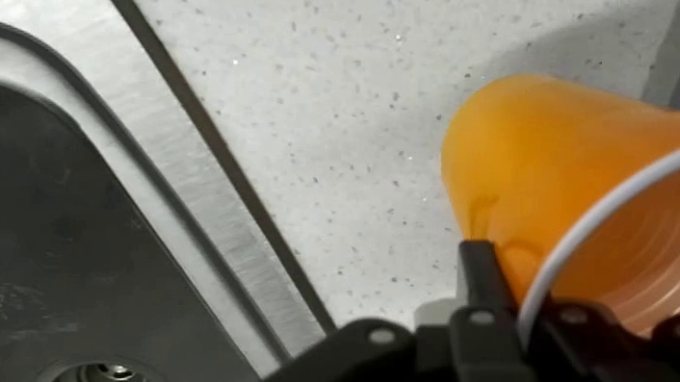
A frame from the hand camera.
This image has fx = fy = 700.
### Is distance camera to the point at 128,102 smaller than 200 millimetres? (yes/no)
No.

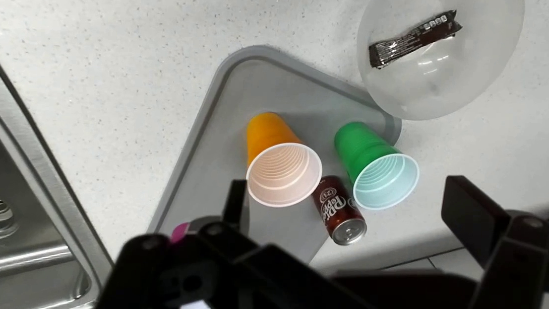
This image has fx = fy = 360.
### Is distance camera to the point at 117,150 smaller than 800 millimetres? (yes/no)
Yes.

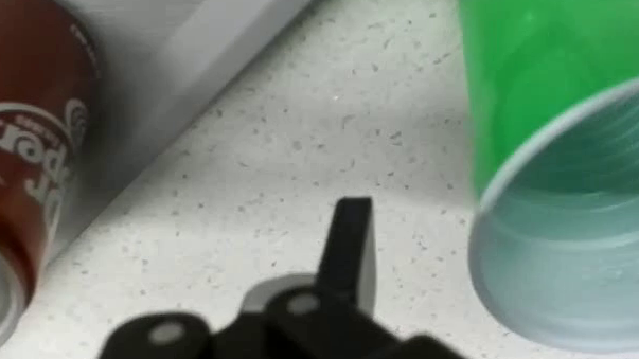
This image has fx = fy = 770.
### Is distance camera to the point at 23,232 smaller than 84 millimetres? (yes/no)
No.

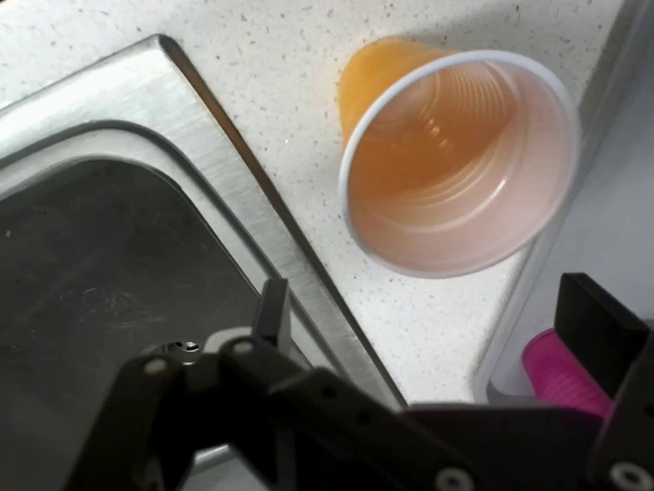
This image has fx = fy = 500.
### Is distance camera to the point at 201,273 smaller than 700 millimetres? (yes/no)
Yes.

